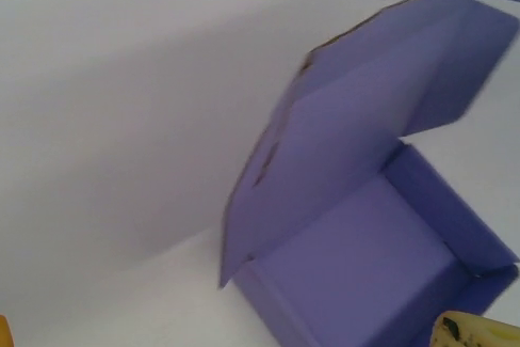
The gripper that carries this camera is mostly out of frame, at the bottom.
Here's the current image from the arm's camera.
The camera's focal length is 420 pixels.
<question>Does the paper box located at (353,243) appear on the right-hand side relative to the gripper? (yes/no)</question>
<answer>yes</answer>
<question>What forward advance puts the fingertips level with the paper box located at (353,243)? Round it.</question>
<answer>It's 0.17 metres.</answer>
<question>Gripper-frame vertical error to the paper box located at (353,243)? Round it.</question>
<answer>Move 0.09 metres down.</answer>
